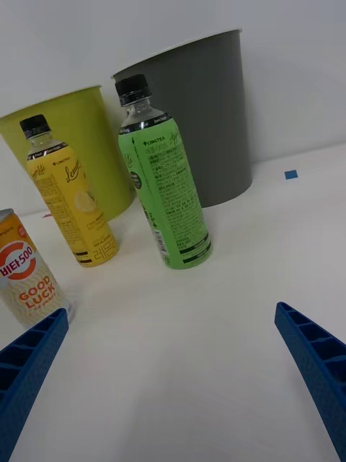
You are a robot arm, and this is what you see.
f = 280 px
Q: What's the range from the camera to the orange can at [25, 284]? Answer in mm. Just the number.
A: 267
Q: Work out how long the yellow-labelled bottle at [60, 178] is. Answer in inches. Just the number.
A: 8.1
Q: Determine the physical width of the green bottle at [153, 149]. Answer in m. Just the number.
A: 0.060
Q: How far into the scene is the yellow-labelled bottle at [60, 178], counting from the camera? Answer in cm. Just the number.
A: 34.7
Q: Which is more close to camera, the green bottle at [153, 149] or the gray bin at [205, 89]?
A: green bottle
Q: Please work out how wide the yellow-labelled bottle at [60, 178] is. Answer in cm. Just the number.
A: 5.9
